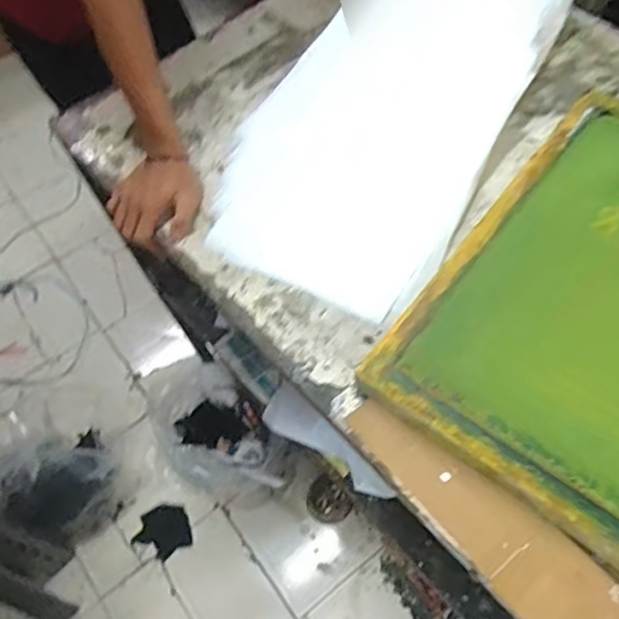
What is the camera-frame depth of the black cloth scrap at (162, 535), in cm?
134.4
